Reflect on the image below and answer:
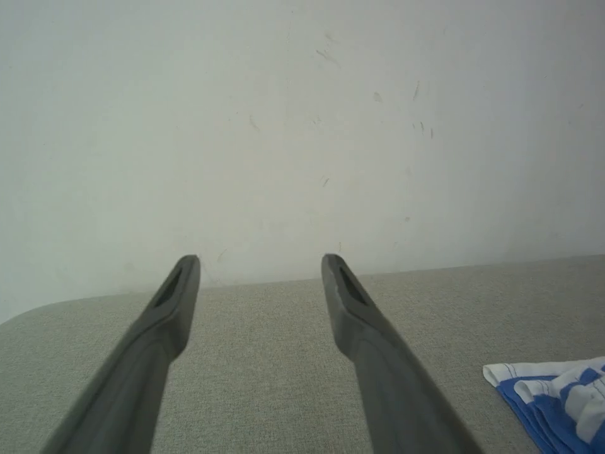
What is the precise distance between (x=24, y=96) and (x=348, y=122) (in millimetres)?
474

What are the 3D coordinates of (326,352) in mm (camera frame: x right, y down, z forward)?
(23, 124, 315)

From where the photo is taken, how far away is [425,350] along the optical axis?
1.020 feet

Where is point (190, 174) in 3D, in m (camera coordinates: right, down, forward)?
(-0.177, -0.082, 0.472)

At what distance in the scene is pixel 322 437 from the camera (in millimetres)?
234

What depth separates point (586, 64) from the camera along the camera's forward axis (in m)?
0.518

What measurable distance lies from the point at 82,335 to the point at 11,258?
0.269 metres

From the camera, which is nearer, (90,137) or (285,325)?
(285,325)

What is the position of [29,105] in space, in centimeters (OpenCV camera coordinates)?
(-39.1, -17.4, 39.5)

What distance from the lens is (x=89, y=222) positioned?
47.4cm

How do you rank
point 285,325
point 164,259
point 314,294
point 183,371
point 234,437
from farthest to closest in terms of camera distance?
point 164,259
point 314,294
point 285,325
point 183,371
point 234,437

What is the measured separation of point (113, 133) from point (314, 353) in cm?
40.9

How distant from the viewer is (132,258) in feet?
1.678

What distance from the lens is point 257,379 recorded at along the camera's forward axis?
0.284 meters

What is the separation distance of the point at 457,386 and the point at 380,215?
1.062ft

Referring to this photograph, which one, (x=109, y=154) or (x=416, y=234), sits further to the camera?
(x=416, y=234)

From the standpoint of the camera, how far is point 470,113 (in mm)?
514

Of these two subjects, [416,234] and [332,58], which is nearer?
[332,58]

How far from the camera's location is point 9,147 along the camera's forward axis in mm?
410

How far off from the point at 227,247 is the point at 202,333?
20.2cm

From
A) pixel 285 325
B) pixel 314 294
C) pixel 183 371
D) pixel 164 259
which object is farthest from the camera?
pixel 164 259

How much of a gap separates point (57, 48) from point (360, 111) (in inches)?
17.24

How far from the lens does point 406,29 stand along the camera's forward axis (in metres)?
0.450
